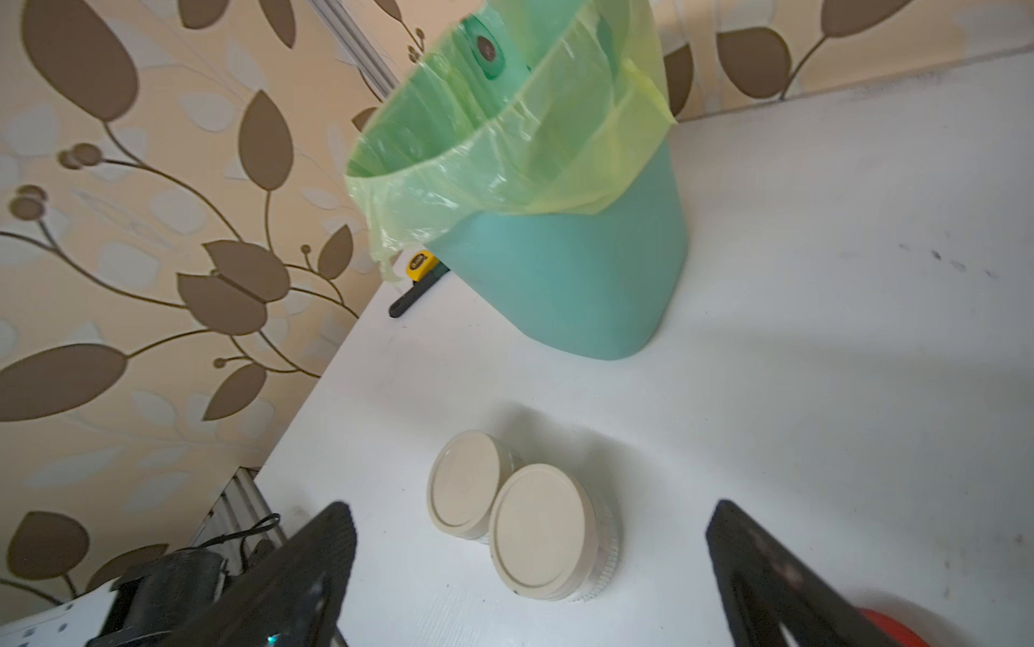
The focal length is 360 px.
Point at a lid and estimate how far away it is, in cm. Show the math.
Position in the image: (543, 540)
Endpoints: (489, 531), (595, 531)
Size in pixels = 595 - 489 = 106 px
Actual size ≈ 8.3 cm
Depth = focal length · actual size / size in pixels = 360 · 8.3 / 106 = 28.2 cm
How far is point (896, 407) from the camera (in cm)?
24.9
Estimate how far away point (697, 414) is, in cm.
31.3
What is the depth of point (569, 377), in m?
0.40
